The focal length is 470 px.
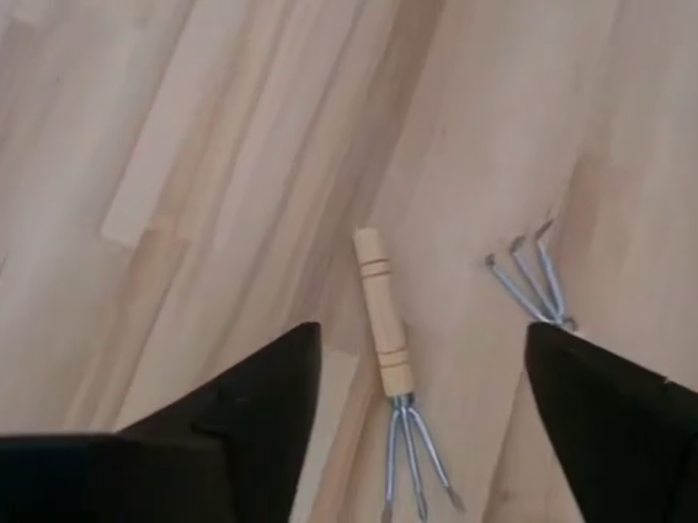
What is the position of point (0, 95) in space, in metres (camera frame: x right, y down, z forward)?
(-0.198, -0.095, 0.283)

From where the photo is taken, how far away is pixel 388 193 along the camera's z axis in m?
0.279

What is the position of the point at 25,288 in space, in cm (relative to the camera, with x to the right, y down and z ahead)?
(-17.5, 1.5, 26.8)

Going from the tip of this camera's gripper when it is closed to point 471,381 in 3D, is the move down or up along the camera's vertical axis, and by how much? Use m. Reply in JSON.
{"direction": "down", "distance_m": 0.049}

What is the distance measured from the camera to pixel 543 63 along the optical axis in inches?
11.57

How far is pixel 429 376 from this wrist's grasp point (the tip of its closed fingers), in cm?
16.5

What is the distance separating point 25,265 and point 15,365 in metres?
0.054

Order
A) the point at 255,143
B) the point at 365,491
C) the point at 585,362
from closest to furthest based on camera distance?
the point at 585,362 → the point at 365,491 → the point at 255,143

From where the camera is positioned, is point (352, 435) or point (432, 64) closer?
point (352, 435)

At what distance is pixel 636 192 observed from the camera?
0.283m

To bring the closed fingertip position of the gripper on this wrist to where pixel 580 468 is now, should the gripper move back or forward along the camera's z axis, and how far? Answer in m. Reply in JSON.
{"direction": "back", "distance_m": 0.026}

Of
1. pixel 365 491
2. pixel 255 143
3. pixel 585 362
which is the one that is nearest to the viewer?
pixel 585 362

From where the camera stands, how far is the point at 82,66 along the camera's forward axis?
287mm

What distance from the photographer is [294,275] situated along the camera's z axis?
10.68 inches

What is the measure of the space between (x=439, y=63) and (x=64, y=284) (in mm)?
254

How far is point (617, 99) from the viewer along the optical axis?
0.957ft

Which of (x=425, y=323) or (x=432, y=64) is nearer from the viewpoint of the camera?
(x=425, y=323)

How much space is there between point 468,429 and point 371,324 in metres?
0.082

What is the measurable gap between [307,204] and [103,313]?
12.6 cm

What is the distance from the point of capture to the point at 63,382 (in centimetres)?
26.1

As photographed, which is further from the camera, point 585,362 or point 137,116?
point 137,116

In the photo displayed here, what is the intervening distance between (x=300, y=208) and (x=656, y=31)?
0.266 m

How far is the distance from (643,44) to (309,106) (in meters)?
0.226

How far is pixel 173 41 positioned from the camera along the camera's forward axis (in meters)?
0.290

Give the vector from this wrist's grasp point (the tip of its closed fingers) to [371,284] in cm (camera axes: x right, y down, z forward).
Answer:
(-0.6, -0.8, 14.7)

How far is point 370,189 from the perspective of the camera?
279mm

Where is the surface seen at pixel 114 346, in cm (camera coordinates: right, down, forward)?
(-12.7, 4.6, 26.4)
